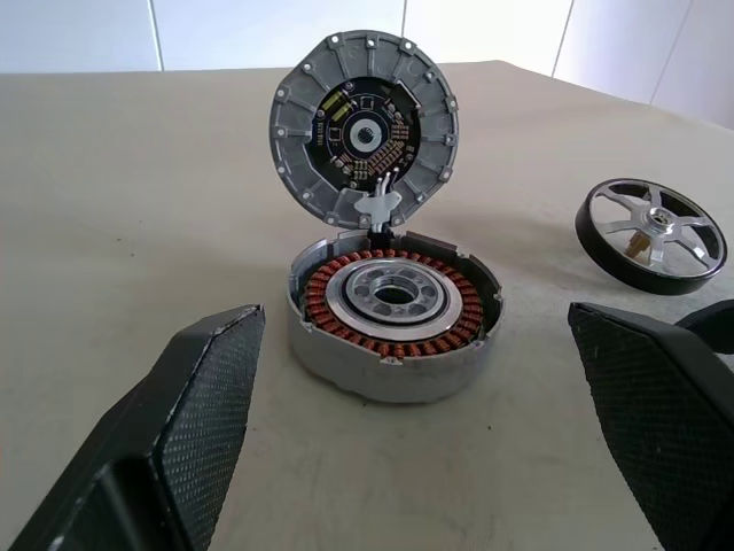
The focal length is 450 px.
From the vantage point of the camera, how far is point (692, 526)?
0.06 meters

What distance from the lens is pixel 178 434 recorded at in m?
0.06

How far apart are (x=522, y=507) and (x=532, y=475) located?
0.01 metres

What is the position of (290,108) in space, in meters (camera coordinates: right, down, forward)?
(-0.032, -0.070, 0.185)

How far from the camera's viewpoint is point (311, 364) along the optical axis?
6.85 inches

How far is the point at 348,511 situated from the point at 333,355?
52 mm

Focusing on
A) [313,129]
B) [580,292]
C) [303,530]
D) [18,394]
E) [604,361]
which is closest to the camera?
[604,361]

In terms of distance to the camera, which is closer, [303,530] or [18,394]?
[303,530]

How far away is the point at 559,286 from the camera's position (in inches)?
9.59

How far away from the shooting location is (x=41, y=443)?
0.467 feet

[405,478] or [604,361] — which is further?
[405,478]

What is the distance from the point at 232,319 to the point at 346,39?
0.449 feet

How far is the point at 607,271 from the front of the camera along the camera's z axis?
259 mm

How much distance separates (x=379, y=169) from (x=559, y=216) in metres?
0.17

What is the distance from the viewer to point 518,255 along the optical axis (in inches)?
10.47

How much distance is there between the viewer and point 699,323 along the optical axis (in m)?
0.20

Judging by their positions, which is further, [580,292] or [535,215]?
[535,215]

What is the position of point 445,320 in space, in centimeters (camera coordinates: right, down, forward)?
(3.0, 1.6, 17.7)

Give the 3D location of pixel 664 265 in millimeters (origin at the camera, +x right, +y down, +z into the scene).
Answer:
(171, -8, 260)

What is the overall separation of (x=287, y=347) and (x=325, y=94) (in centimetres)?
10.5

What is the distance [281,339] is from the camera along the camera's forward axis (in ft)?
0.63

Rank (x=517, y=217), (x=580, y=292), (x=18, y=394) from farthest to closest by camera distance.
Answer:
(x=517, y=217)
(x=580, y=292)
(x=18, y=394)

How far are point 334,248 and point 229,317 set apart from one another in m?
0.12
